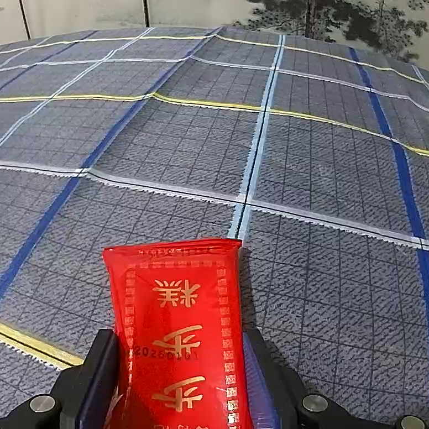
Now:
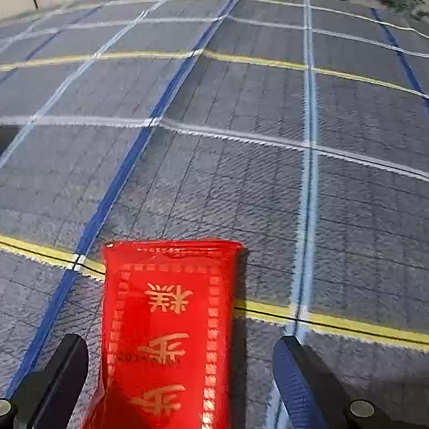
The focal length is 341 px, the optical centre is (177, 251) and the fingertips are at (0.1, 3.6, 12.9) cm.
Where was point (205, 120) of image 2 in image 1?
[136, 172]
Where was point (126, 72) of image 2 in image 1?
[75, 116]
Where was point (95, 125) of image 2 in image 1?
[29, 173]
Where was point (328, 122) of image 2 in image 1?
[271, 172]
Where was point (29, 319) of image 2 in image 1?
out of view
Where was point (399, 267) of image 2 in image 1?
[330, 346]
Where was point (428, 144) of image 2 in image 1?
[389, 195]
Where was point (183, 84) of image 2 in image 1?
[122, 131]
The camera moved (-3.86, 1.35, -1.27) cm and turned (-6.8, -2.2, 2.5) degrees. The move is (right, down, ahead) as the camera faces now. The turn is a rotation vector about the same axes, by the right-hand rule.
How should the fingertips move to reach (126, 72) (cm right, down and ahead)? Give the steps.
Same point in image 1: (75, 116)
Lens distortion: too large to triangulate
Estimated depth ~ 26.4 cm
Right of the camera ~ -4.4 cm
Down from the camera ~ -15.5 cm
Offset = (right, down, depth) - fingertips = (-4.4, -15.5, 26.4) - (0.1, 3.6, 12.9) = (-4.5, -19.1, 13.5) cm
If I closed now, would that point be between the fingertips? no
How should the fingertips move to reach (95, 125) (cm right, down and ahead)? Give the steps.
Same point in image 1: (29, 173)
Lens distortion: too large to triangulate
Estimated depth ~ 22.3 cm
Right of the camera ~ -5.7 cm
Down from the camera ~ -8.8 cm
Offset = (right, down, depth) - fingertips = (-5.7, -8.8, 22.3) - (0.1, 3.6, 12.9) = (-5.8, -12.4, 9.4) cm
If I closed now, would that point be between the fingertips? no
